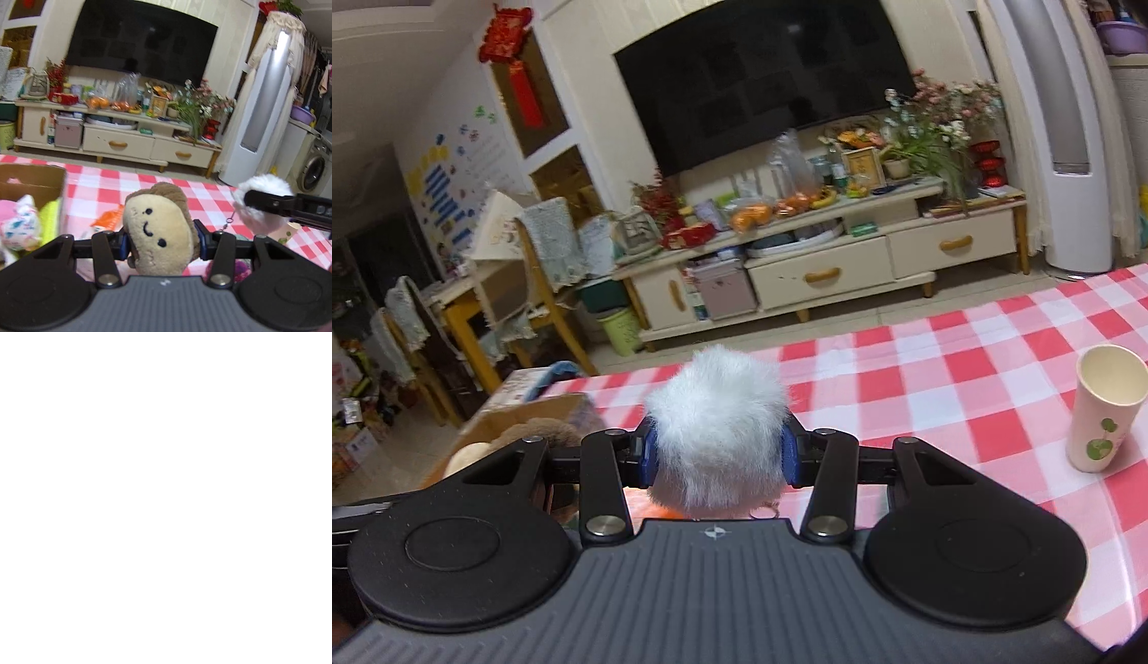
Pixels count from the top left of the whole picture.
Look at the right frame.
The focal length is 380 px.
Can you tell how far the white fluffy pompom at x=717, y=429 is from the camera? Answer in cm. Digits only.
Answer: 9.7
Can you tell how far the surface at x=516, y=373 is from the camera? Answer in cm. Digits only.
Answer: 82.4
Can you tell how far the surface at x=980, y=220 is from the camera? Answer in cm. Digits only.
Answer: 105.2
Can you tell how far the surface at x=503, y=127 is from the camera? Answer in cm. Digits only.
Answer: 168.0
Can you tell how far the surface at x=921, y=205 is from the camera? Answer in cm. Digits only.
Answer: 117.8
